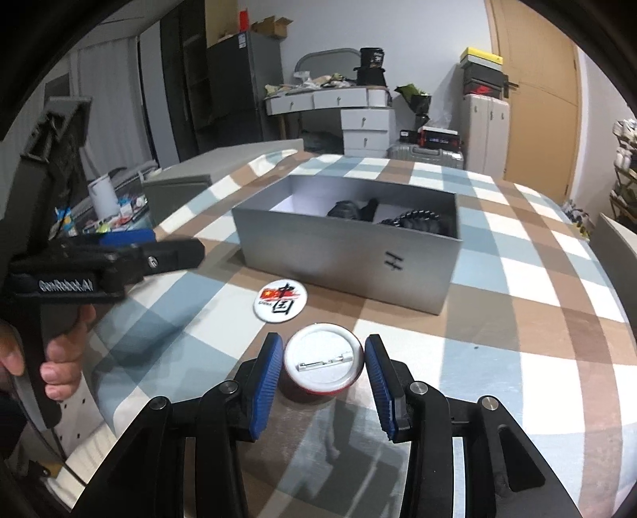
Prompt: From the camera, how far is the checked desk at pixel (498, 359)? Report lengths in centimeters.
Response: 13.1 cm

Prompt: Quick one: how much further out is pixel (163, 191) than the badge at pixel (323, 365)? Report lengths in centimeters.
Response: 41.7 cm

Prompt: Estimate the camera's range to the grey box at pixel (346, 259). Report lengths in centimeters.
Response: 17.5 cm

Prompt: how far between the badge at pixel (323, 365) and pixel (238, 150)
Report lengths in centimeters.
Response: 72.3 cm

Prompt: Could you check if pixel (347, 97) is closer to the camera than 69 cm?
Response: no

